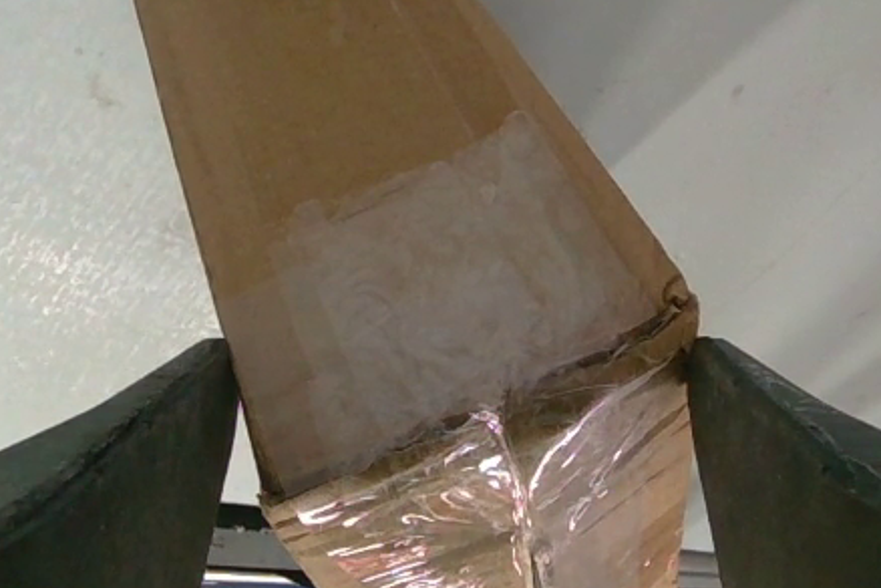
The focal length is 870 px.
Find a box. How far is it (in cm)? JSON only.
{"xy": [455, 307], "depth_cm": 13.6}
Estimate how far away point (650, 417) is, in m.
0.143
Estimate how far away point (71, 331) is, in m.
0.327
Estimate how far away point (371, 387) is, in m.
0.129
